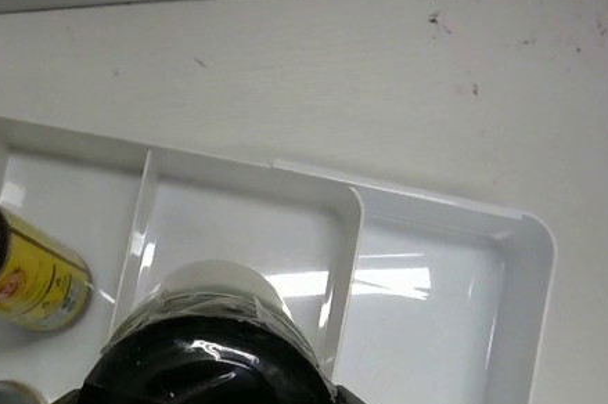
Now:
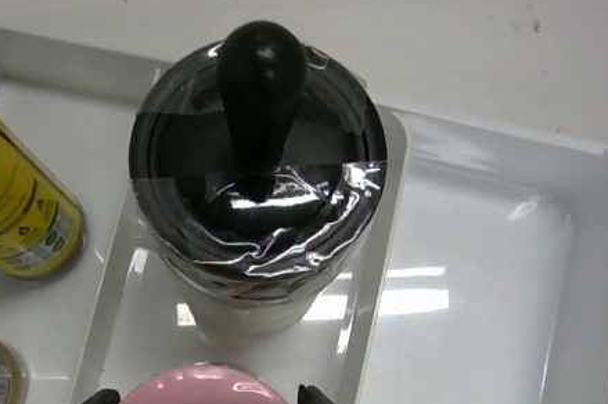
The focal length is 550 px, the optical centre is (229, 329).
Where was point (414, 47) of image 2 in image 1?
[370, 110]
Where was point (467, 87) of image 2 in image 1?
[416, 146]
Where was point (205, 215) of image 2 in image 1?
moved
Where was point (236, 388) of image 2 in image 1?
moved
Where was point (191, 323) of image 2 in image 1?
hidden
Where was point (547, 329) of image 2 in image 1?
[483, 356]
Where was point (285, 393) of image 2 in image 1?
out of view
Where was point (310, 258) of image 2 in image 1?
moved
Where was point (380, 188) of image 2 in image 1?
moved
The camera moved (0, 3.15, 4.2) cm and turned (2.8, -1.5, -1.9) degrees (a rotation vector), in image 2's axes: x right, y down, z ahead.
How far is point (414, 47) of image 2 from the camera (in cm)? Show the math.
Match in image 1: (370, 110)
Lens distortion: small
Corrected for the turn = (370, 110) rotated by (-2.8, 1.5, 1.9) degrees = (389, 144)
Parallax in y = 144 - 47 = 97 px
Pixels from centre = 144 - 329 = -185 px
Depth = (focal length · move down - pixels from centre · move ahead) / parallax = (550 · 3.15 - (-185) · 4.2) / 97 = (1732.5 - (-777)) / 97 = 2509.5 / 97 = 25.9 cm
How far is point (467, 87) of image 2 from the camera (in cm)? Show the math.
Match in image 1: (416, 146)
Lens distortion: small
Corrected for the turn = (416, 146) rotated by (-2.8, 1.5, 1.9) degrees = (435, 180)
Parallax in y = 180 - 87 = 93 px
Pixels from centre = 180 - 329 = -149 px
Depth = (focal length · move down - pixels from centre · move ahead) / parallax = (550 · 3.15 - (-149) · 4.2) / 93 = (1732.5 - (-625.8)) / 93 = 2358.3 / 93 = 25.4 cm
